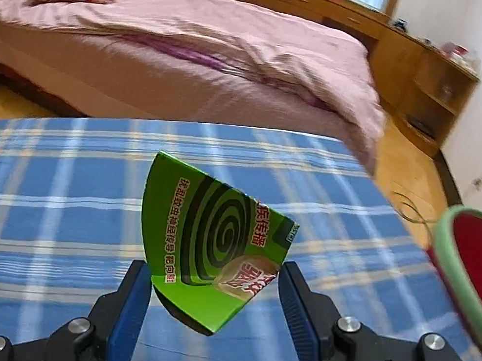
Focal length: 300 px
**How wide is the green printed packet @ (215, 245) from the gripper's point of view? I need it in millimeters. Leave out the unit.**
58

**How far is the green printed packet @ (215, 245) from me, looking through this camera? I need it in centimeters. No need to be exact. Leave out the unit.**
12

